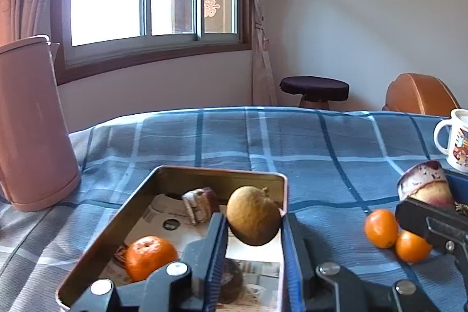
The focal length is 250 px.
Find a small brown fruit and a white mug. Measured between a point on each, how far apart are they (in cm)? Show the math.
Small brown fruit: at (252, 214), depth ≈ 11.1 cm
White mug: at (464, 148), depth ≈ 34.0 cm
Difference in the image plane ≈ 38.3 cm
Depth difference = 34.0 − 11.1 = 22.9 cm
Distance = √(difference in the image plane² + depth difference²) = √(38.3² + 22.9²) = 44.6 cm
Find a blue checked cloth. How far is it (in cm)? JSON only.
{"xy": [342, 163], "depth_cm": 37.4}
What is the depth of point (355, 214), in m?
0.27
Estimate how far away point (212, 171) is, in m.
0.28
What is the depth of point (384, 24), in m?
1.95
